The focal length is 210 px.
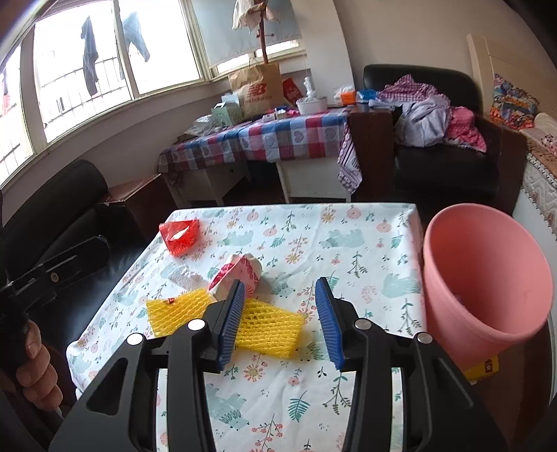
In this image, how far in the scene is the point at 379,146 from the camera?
0.776 metres

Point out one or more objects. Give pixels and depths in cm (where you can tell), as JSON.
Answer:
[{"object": "pink-white crumpled wrapper", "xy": [243, 271], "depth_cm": 26.3}, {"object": "dark seat", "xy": [56, 216]}, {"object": "pink bin", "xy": [487, 278]}, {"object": "red wrapper", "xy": [181, 234], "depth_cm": 37.2}, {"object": "floral cloth", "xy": [366, 243], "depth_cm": 28.8}]

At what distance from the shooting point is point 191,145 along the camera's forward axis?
1194 mm

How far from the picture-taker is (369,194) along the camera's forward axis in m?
0.922

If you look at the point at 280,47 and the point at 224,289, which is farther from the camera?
the point at 280,47

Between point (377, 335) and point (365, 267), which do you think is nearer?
point (377, 335)

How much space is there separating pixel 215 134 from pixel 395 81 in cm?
115.4

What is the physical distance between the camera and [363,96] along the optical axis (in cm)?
95.4

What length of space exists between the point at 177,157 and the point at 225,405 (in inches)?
57.70

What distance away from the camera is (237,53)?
4.398 ft

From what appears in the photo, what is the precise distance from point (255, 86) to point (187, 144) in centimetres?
56.9

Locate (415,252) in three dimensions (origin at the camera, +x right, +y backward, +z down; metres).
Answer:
(0.177, -0.239, 0.031)

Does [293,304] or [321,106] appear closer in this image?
[293,304]

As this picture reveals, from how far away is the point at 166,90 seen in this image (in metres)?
1.196

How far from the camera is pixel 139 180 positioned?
28.45 inches

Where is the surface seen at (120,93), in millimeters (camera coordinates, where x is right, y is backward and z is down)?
(-1118, -955, -952)

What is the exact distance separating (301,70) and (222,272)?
161.6 centimetres

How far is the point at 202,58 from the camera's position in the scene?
1.452 metres
